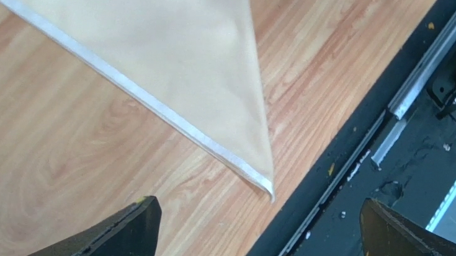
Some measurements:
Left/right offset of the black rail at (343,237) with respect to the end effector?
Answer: Probably 3.3 inches to the right.
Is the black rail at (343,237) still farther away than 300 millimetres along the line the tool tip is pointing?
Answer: no
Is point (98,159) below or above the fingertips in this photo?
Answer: In the photo, point (98,159) is above the fingertips.
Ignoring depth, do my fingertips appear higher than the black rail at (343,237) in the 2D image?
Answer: Yes.
